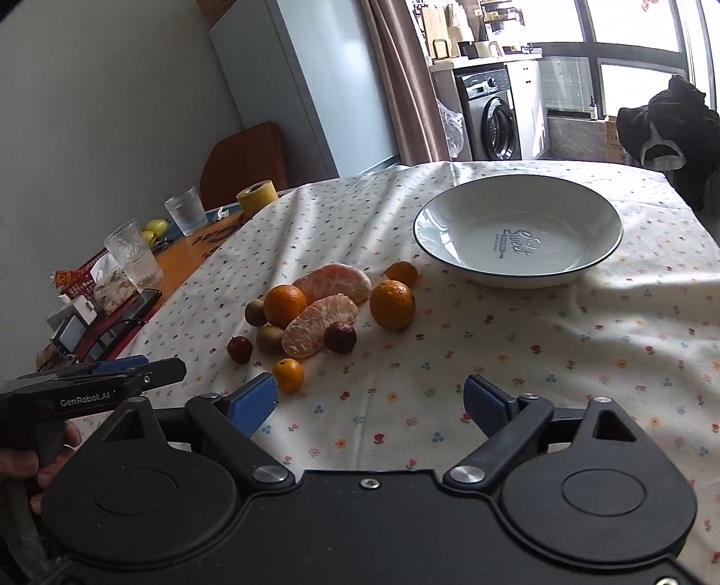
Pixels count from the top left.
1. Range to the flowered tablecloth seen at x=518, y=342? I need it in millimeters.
225 mm
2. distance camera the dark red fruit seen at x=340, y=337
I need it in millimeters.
259 mm
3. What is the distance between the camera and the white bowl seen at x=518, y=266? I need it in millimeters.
283 mm
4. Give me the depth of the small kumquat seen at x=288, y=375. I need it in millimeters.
243 mm
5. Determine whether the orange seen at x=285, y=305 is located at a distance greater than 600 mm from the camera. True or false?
false
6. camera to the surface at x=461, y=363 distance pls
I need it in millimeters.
227 mm
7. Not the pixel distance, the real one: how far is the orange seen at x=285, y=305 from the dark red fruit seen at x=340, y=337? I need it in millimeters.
66 mm
